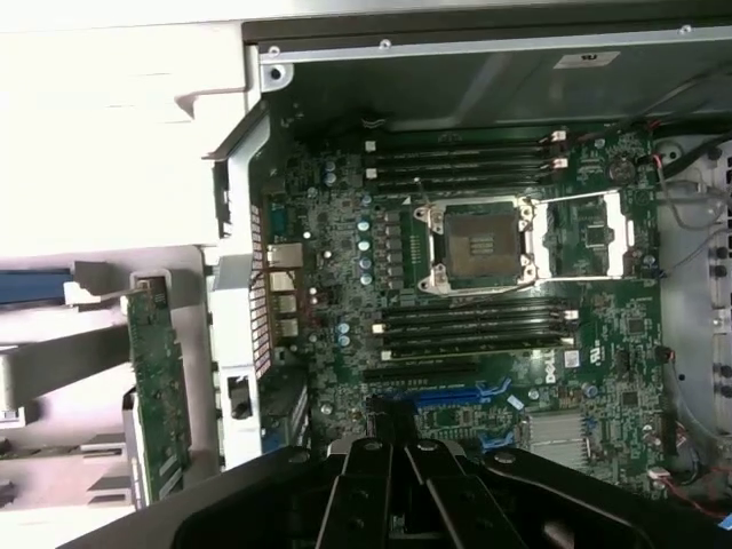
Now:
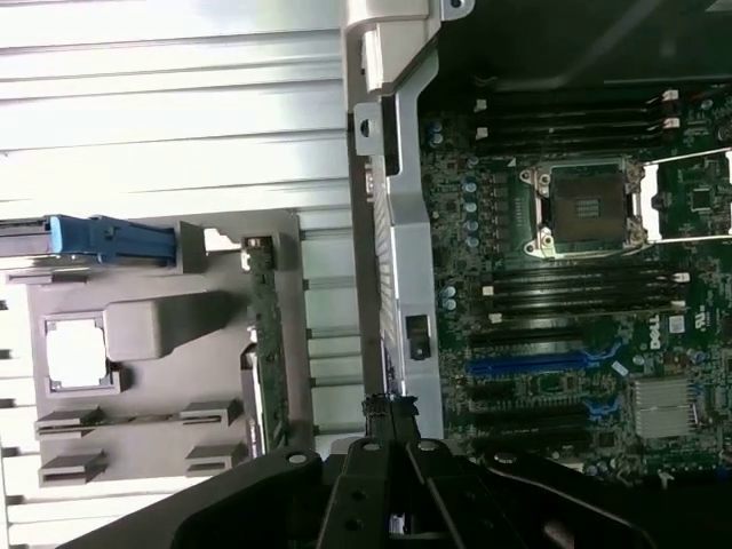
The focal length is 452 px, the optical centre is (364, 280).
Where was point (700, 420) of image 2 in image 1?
[594, 453]
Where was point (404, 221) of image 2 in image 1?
[224, 286]
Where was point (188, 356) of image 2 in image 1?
[97, 387]
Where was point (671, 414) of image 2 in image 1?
[565, 448]
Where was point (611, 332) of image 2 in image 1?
[506, 366]
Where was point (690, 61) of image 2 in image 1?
[570, 105]
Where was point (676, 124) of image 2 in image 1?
[564, 164]
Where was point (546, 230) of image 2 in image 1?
[440, 267]
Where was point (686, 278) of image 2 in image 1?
[575, 316]
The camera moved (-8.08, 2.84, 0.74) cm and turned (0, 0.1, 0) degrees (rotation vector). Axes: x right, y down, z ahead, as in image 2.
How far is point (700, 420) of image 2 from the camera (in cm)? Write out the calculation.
Match in image 1: (594, 453)
Lens distortion: small
With the camera's turn undone = (594, 453) rotated by (0, -0.1, 0) degrees = (593, 453)
Shift in x = 593 - 700 = -107 px
Pixels from centre = 593 - 364 = 229 px
Depth = (focal length * move right - pixels from centre * move ahead) / shift = (452 * (-8.08) - 229 * 0.74) / (-107) = (-3652.16 - 169.46) / (-107) = -3821.62 / (-107) = 35.7 cm
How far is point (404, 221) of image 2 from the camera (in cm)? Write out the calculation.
Match in image 1: (224, 286)
Lens distortion: small
With the camera's turn undone = (224, 286) rotated by (0, -0.1, 0) degrees = (223, 286)
Shift in x = 223 - 404 = -181 px
Pixels from centre = 223 - 364 = -141 px
Depth = (focal length * move right - pixels from centre * move ahead) / shift = (452 * (-8.08) - (-141) * 0.74) / (-181) = (-3652.16 - (-104.34)) / (-181) = -3547.82 / (-181) = 19.6 cm
